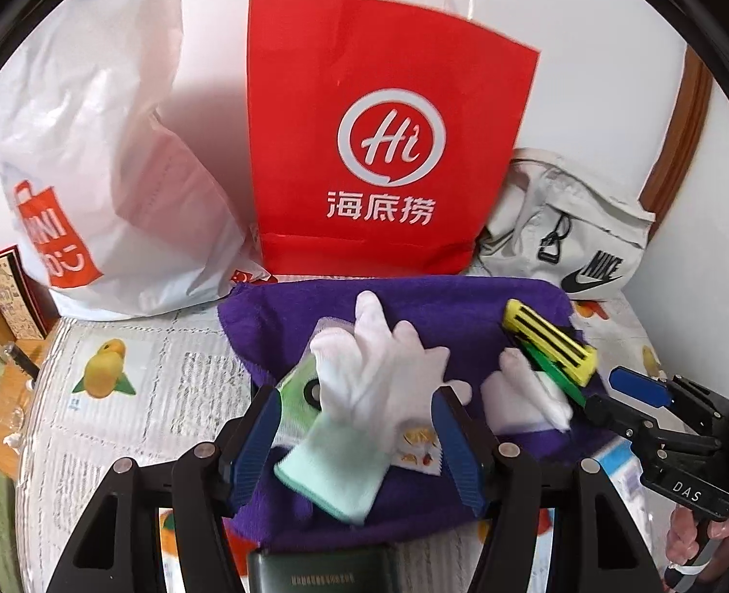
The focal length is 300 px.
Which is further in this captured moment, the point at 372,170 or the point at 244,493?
the point at 372,170

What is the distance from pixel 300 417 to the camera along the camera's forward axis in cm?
17.7

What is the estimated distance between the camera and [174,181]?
0.178 meters

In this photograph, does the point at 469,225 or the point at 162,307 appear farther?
the point at 469,225

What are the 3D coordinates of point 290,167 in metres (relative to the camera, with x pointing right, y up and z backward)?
(-0.060, 0.107, -0.223)

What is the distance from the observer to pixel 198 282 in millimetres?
237

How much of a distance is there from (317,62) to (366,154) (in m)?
0.086

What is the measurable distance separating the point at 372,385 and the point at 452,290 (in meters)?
0.154

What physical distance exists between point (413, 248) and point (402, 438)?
7.07 inches

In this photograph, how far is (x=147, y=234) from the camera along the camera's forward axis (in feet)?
0.546

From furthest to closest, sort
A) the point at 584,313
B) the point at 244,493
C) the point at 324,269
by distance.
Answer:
the point at 584,313 > the point at 324,269 > the point at 244,493

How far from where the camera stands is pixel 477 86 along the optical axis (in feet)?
0.583

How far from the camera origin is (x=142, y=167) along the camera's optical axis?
0.142m

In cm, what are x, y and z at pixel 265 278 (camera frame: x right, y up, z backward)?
(-10.4, 2.0, -30.2)

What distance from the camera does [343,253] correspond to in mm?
293

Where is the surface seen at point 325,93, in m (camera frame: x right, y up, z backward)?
(-0.027, 0.148, -0.179)

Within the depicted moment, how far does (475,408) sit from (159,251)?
28.9cm

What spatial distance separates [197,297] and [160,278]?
44mm

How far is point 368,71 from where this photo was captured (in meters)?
0.169

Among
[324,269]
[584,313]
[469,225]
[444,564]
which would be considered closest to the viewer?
[444,564]

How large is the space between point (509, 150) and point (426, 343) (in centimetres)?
19.6

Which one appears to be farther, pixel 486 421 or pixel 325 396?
pixel 486 421

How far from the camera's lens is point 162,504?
0.055 meters
